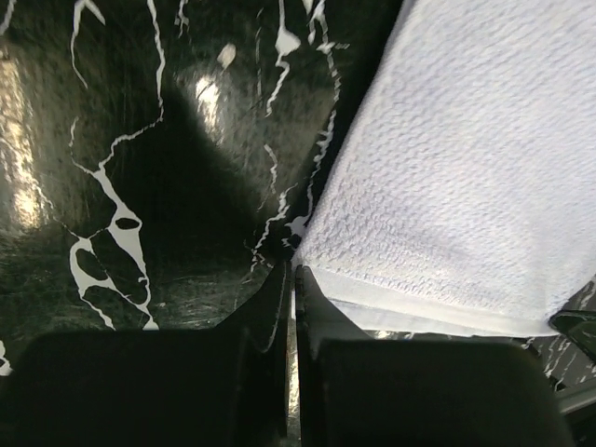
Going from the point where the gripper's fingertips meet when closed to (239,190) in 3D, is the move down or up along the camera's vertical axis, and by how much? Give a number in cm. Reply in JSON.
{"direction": "up", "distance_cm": 3.3}

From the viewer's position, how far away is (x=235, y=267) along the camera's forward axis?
151mm

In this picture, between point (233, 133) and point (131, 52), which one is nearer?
point (131, 52)

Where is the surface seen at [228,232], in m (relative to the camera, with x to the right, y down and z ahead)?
(-0.028, 0.002, 0.143)

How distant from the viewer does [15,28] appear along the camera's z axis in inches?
3.68

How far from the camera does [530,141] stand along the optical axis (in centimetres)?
17.7

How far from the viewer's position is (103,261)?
0.420ft

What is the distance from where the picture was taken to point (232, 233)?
14.4 cm

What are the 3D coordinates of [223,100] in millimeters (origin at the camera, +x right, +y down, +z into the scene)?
(-25, -43, 121)

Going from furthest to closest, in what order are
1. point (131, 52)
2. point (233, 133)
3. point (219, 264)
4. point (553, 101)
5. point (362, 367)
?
point (553, 101), point (219, 264), point (233, 133), point (131, 52), point (362, 367)

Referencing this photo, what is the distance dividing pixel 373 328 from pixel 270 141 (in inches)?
4.49

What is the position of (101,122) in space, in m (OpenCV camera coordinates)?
(-0.061, -0.032, 0.110)

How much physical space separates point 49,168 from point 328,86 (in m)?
0.096

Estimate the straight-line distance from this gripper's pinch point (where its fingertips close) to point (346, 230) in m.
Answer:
0.029

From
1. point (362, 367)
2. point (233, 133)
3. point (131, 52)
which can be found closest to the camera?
point (362, 367)

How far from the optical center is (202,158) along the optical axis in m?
0.127

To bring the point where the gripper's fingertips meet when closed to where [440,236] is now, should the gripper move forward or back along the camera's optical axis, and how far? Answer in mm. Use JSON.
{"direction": "forward", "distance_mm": 31}

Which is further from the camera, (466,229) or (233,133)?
(466,229)

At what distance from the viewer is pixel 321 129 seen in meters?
0.140

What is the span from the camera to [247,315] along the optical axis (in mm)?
90

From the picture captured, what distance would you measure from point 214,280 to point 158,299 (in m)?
0.023

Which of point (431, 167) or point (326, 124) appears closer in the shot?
point (326, 124)

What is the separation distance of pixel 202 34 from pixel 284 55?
28 millimetres

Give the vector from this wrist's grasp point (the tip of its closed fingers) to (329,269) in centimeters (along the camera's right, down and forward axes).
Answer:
(1.5, 0.0, 1.2)

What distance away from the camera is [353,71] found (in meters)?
0.135

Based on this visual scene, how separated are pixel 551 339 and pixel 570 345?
0.039 meters
